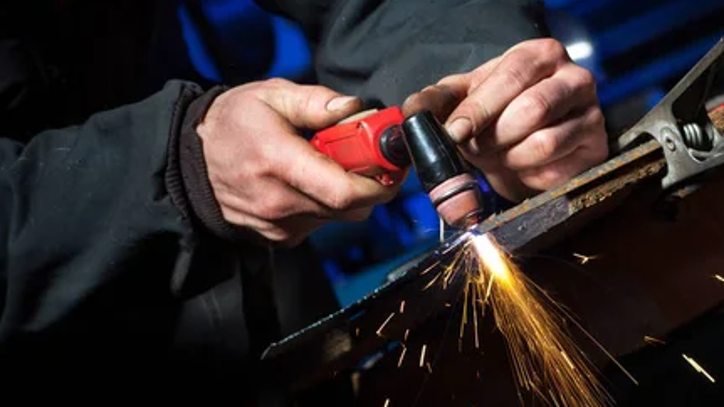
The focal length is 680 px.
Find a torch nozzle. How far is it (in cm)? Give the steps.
Pixel: (442, 172)
Endpoints: (414, 115), (472, 226)
Size in the image = sqrt((472 - 414)**2 + (226 - 115)**2) = 125 px
Physical size ~ 6.3 cm
Depth = focal length * physical size / size in the image = 680 * 6.3 / 125 = 34.3 cm
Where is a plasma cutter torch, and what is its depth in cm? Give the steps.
Pixel: (403, 150)
Endpoints: (330, 126), (481, 197)
Size in the image = sqrt((481 - 330)**2 + (197 - 126)**2) = 167 px
Physical size ~ 8.5 cm
Depth = focal length * physical size / size in the image = 680 * 8.5 / 167 = 34.6 cm
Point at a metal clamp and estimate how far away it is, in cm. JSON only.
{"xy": [697, 125], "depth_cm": 38.6}
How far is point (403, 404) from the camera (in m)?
0.54
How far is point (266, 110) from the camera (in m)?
0.40
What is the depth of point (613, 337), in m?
0.50
